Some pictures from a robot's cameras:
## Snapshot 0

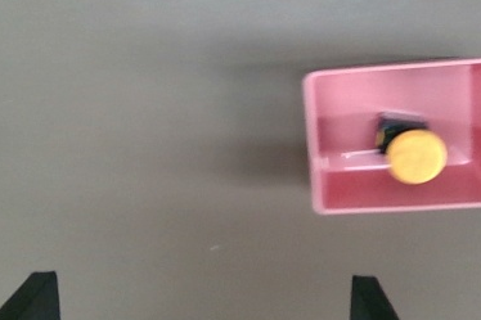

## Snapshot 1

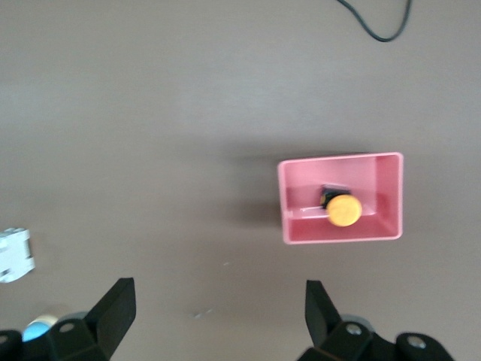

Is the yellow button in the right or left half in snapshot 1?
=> right
